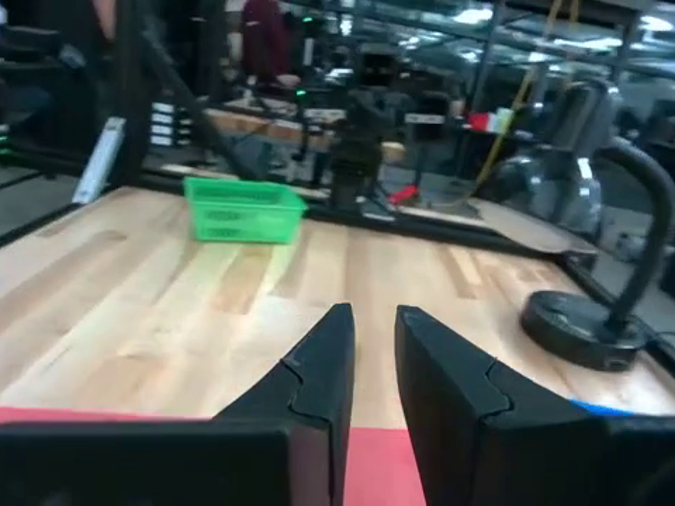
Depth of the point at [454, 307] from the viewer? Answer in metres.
0.544
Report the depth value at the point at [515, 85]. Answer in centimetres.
401.6
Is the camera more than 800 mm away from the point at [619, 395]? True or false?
False.
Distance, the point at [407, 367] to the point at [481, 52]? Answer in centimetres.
465.2
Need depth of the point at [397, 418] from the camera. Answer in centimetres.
35.1
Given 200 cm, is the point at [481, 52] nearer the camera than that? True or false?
False.
